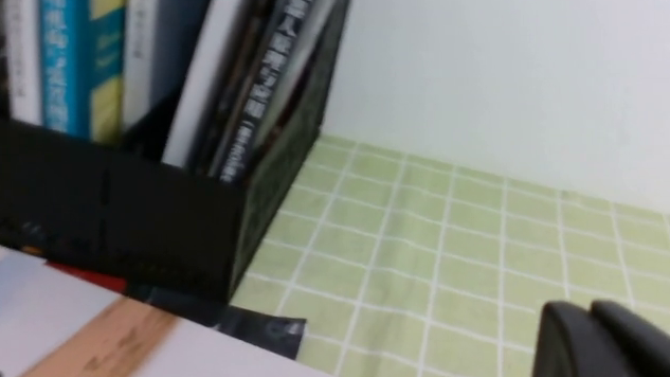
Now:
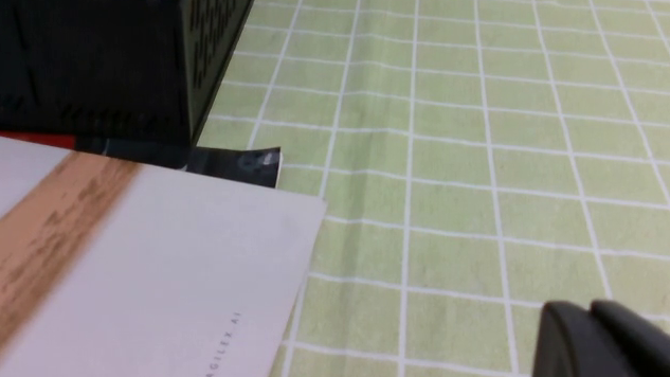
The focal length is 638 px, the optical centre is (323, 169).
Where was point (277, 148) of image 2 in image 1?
[304, 320]
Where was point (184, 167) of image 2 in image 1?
[217, 326]
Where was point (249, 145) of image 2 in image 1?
[278, 310]
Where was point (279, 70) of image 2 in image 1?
[317, 235]
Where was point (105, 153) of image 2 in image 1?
[149, 301]
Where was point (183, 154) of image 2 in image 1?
[218, 311]
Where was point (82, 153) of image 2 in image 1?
[129, 298]
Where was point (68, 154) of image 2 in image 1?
[117, 298]
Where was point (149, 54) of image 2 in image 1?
[208, 225]
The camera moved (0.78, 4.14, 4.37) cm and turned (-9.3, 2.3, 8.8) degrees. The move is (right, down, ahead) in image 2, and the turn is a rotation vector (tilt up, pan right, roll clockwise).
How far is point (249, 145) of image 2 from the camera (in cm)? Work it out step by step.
In image 1: (278, 310)
Lens distortion: small
Corrected for the turn = (278, 310) rotated by (9.3, -2.3, -8.8) degrees = (267, 212)
Shift in y = 212 - 145 = 67 px
Pixels from centre = 212 - 169 = 43 px
Depth = (focal length * move down - pixels from centre * move ahead) / shift = (638 * 4.14 - 43 * 4.37) / 67 = (2641.32 - 187.91) / 67 = 2453.41 / 67 = 36.6 cm
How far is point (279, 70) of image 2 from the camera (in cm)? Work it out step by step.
In image 1: (317, 235)
Lens distortion: small
Corrected for the turn = (317, 235) rotated by (9.3, -2.3, -8.8) degrees = (294, 134)
Shift in y = 134 - 70 = 64 px
Pixels from centre = 134 - 169 = -35 px
Depth = (focal length * move down - pixels from centre * move ahead) / shift = (638 * 4.14 - (-35) * 4.37) / 64 = (2641.32 - (-152.95)) / 64 = 2794.27 / 64 = 43.7 cm
